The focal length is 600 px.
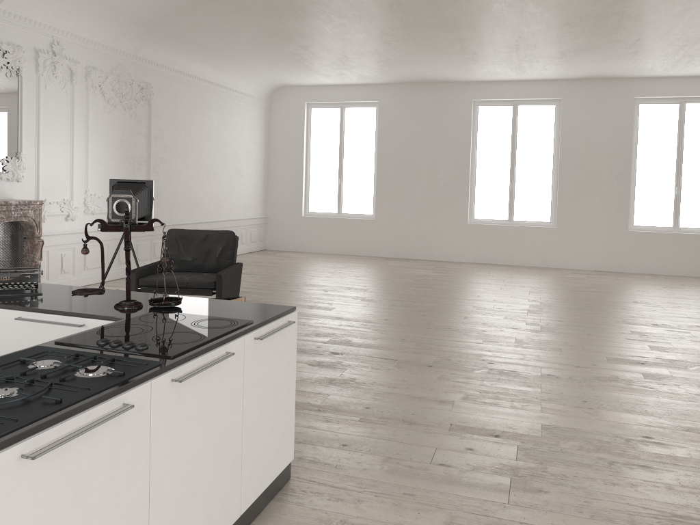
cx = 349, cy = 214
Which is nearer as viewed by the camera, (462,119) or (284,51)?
(284,51)

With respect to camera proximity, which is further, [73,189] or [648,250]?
[648,250]

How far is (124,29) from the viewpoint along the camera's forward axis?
8.90m

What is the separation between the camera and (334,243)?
45.2ft

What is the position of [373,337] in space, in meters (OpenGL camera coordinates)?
(0.24, -1.24, -6.09)

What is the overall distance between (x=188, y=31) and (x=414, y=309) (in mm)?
5404

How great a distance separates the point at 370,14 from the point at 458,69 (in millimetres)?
3858

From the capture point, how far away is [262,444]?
8.91ft

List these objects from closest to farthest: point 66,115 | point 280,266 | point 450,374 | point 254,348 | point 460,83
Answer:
point 254,348
point 450,374
point 66,115
point 280,266
point 460,83

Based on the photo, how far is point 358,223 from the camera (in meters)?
13.6

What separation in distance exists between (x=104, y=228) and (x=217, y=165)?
30.4ft

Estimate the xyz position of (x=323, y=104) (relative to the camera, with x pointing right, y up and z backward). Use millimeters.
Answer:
(-607, 2534, -13930)

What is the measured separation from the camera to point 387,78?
1269 centimetres

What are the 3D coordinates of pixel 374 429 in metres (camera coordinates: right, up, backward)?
(0.15, -1.34, -3.75)

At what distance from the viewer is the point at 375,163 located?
1357 cm

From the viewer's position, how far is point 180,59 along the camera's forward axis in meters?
10.5

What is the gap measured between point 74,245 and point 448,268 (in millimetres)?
6700

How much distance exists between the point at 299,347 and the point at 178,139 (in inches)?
245

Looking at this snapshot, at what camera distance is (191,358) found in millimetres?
2135

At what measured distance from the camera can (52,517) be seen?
1.53m

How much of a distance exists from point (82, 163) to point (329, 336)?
4.69m

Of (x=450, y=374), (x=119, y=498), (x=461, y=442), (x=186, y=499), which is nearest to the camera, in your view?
(x=119, y=498)

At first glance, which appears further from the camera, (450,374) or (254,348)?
(450,374)
